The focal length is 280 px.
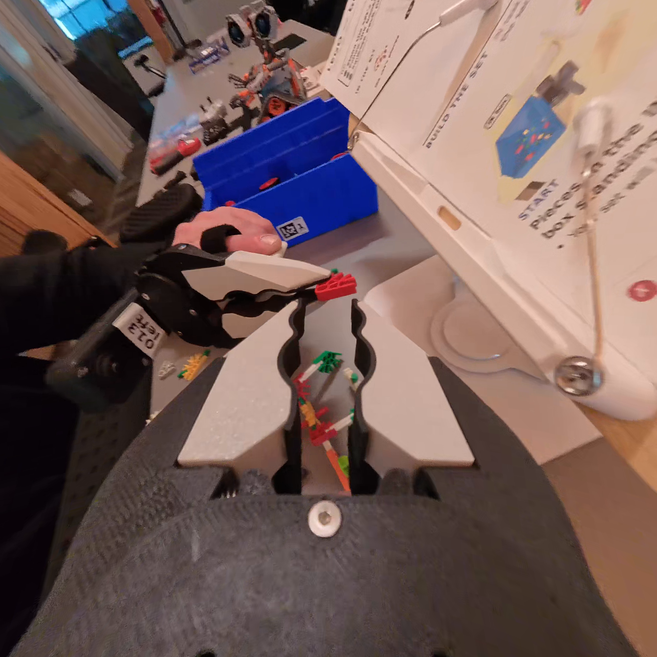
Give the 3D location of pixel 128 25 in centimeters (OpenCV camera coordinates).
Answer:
(-284.4, -432.2, 392.7)

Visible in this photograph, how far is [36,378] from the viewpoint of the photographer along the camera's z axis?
1.227ft

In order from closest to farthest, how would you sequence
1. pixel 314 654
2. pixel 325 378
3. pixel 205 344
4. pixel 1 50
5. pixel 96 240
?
pixel 314 654 < pixel 205 344 < pixel 325 378 < pixel 96 240 < pixel 1 50

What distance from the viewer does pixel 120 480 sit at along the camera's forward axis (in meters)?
0.059

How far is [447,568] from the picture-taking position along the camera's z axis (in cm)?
4.4

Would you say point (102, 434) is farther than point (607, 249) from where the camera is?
Yes

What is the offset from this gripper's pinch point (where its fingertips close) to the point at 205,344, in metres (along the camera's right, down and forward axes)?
(-0.107, 0.028, 0.085)

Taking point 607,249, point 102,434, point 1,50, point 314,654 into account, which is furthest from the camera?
point 1,50

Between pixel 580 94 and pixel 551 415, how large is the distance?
0.216m

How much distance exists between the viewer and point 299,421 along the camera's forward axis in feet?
0.909

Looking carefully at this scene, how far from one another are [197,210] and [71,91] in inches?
196.98

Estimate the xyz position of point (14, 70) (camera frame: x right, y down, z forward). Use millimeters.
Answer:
(-3227, -2656, 2836)

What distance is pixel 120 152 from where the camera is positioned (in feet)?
12.826

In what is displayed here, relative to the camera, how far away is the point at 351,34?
239mm

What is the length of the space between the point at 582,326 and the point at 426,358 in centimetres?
5.3

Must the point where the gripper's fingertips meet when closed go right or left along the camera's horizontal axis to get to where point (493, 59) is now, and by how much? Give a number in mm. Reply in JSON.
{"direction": "right", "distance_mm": 77}

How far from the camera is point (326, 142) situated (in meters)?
0.497

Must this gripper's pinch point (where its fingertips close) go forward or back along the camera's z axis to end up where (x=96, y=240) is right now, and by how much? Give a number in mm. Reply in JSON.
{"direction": "forward", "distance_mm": 487}

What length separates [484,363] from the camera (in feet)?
0.836

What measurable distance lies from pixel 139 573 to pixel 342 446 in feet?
0.779

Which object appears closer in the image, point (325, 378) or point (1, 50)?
point (325, 378)

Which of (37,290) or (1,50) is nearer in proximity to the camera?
(37,290)

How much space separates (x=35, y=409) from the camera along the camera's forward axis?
34.7 centimetres

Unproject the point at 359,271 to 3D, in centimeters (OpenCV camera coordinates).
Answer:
(4.1, -7.6, 37.0)

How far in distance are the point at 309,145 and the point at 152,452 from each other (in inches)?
22.15

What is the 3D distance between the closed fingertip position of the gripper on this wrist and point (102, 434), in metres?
0.360

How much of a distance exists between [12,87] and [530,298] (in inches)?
201.94
